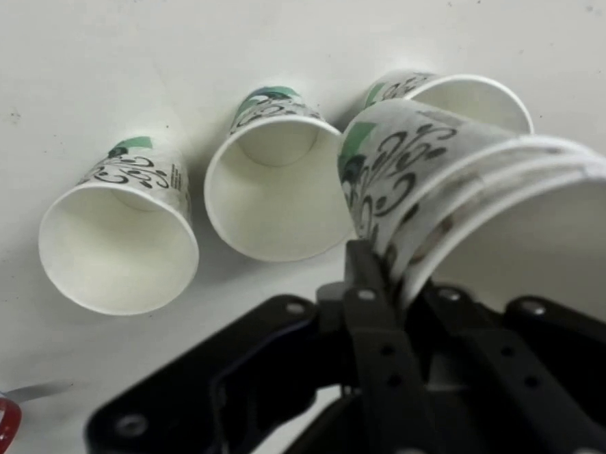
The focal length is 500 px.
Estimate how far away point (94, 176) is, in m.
0.273
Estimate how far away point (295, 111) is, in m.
0.265
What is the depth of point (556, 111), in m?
0.379
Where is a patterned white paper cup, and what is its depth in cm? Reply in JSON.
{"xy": [119, 253], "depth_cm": 33.7}
